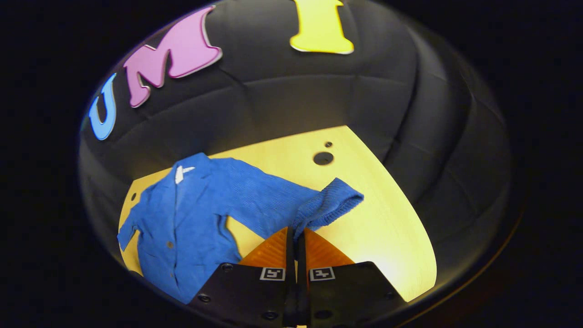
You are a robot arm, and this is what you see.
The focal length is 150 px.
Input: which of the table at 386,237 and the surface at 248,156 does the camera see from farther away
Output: surface at 248,156
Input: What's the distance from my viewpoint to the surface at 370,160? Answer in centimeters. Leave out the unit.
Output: 35.7
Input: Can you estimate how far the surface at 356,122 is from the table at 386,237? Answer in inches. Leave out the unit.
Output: 16.9
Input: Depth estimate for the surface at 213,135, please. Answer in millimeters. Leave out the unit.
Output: 408
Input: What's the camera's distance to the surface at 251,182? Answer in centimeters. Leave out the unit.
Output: 34.2
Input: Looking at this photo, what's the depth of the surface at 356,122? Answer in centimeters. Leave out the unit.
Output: 46.8
